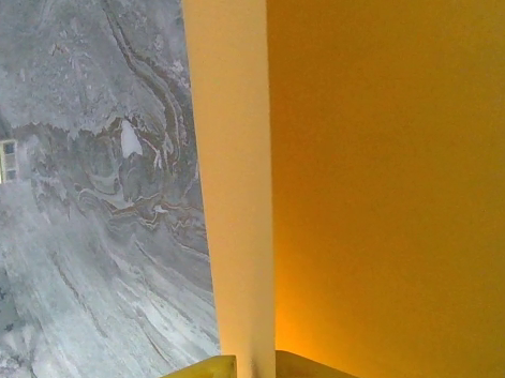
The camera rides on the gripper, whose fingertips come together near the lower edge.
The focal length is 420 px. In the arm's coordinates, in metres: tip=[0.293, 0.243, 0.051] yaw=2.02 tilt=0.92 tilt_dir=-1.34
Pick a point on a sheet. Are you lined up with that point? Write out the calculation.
Sheet: at (385, 171)
Spot straight below the gripper: (350, 321)
Offset right in the picture ≈ 0.008 m
Offset up in the picture ≈ 0.043 m
Picture right, in the arm's axes = (cos(yaw), sin(yaw)) = (cos(2.02), sin(2.02)) = (-0.434, 0.901)
Picture up, in the arm's axes = (-sin(yaw), cos(yaw)) = (-0.901, -0.434)
Move = offset right · picture right + offset up · picture up = 0.008 · (-0.434, 0.901) + 0.043 · (-0.901, -0.434) = (-0.042, -0.011) m
Target = tip + move = (0.293, 0.243) + (-0.042, -0.011) = (0.251, 0.232) m
Distance to move = √((-0.042)² + (-0.011)²) = 0.043 m
Lined up (within 0.02 m)? 0.043 ≥ 0.02, so no
